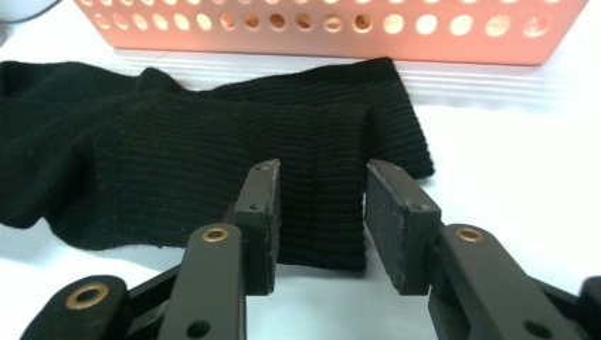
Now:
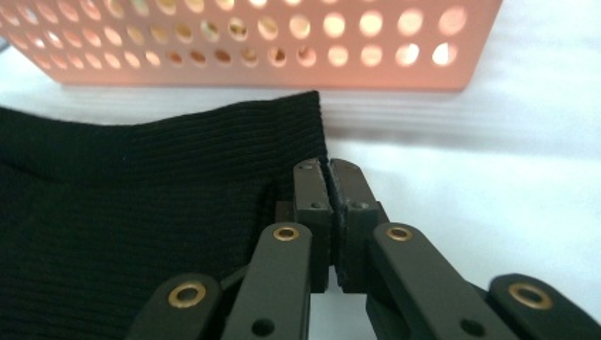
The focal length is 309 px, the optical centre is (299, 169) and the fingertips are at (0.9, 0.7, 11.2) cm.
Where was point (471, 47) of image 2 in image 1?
[563, 20]
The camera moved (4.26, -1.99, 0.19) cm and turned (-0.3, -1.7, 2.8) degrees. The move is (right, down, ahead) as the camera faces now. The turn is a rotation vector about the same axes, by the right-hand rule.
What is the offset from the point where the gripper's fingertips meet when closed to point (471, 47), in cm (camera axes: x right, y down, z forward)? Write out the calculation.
In image 1: (563, 20)
Lens distortion: small
Without the rotation = (563, 20) rotated by (0.3, 1.7, -2.8) degrees = (572, 1)
Parallax in x = 572 − 471 = 101 px
Pixels from centre = 572 − 299 = 273 px
Depth = (focal length × move right − pixels from centre × move ahead) ÷ parallax = (309 × 4.26 − 273 × 0.19) ÷ 101 = (1316.34 − 51.87) ÷ 101 = 1264.47 ÷ 101 = 12.5 cm
Right of the camera = (x − centre x) × depth ÷ focal length = (471 − 299) × 12.5 ÷ 309 = 7.0 cm
Down from the camera = (y − centre y) × depth ÷ focal length = (47 − 169) × 12.5 ÷ 309 = -4.9 cm
Offset = (right, down, depth) − fingertips = (7.0, -4.9, 12.5) − (0.9, 0.7, 11.2) = (6.1, -5.6, 1.3) cm
Between the fingers? no
